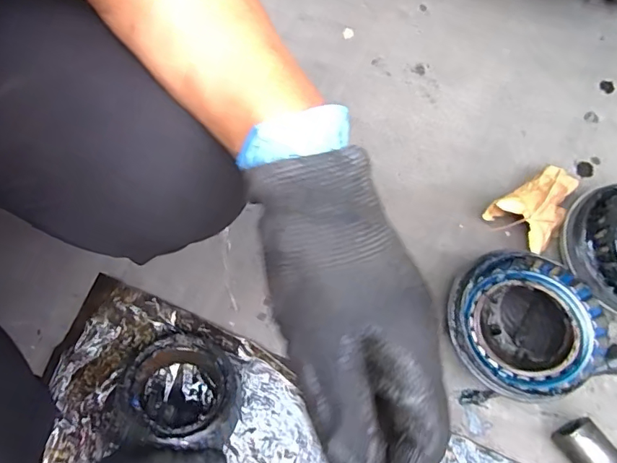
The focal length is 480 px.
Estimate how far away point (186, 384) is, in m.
0.51
